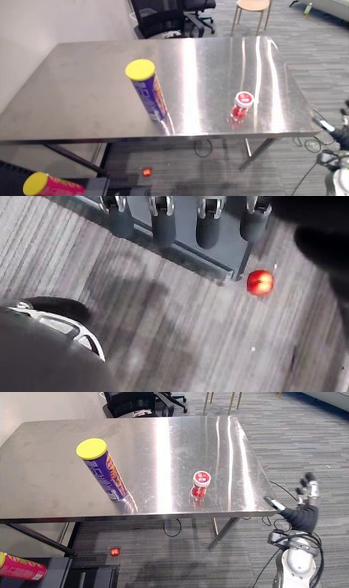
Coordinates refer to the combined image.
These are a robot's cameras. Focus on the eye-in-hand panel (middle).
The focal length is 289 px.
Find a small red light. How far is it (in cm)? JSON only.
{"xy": [261, 282], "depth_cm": 66.3}
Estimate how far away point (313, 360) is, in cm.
77.2
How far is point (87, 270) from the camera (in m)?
0.578
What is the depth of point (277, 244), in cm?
73.6
